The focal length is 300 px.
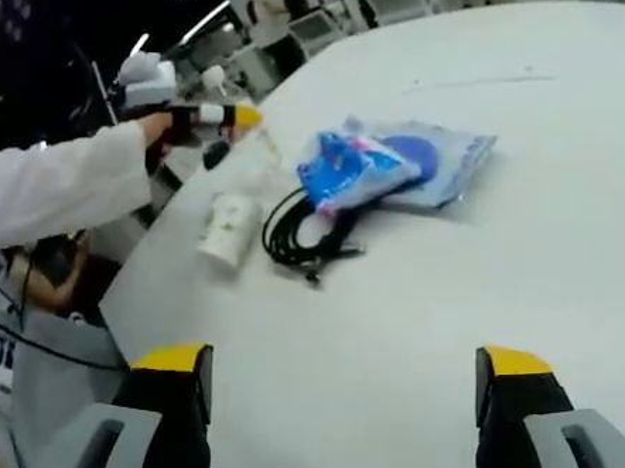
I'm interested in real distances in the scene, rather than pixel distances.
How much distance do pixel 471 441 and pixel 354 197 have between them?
21.8 centimetres

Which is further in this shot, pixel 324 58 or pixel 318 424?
pixel 324 58

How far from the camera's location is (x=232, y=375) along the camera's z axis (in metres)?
0.251

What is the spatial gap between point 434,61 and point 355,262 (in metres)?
0.458

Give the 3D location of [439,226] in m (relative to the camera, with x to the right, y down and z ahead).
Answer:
(0.110, -0.005, 0.244)

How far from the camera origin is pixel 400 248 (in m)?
0.252

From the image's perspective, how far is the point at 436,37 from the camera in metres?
0.571

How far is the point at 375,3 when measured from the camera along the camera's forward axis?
1.850m

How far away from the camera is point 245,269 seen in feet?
1.124

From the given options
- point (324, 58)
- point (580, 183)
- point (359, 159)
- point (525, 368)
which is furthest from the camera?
point (324, 58)

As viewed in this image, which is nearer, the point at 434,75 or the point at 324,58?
the point at 434,75

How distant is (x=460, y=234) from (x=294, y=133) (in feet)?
1.292

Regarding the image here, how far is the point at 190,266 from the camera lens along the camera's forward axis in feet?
1.352

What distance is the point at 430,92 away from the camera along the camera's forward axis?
1.319 ft

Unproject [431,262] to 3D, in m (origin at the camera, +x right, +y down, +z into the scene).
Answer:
(0.096, 0.024, 0.227)

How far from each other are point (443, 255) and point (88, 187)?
349 mm

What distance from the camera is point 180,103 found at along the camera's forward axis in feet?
0.988

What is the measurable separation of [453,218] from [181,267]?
0.377 m

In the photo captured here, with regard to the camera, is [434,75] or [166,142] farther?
[434,75]

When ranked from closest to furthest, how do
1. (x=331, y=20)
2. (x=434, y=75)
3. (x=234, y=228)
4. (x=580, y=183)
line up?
(x=580, y=183) < (x=234, y=228) < (x=434, y=75) < (x=331, y=20)

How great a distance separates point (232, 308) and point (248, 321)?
33mm

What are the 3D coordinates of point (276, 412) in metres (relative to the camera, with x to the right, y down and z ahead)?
(-0.031, 0.142, 0.206)

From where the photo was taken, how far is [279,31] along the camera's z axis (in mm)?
2673
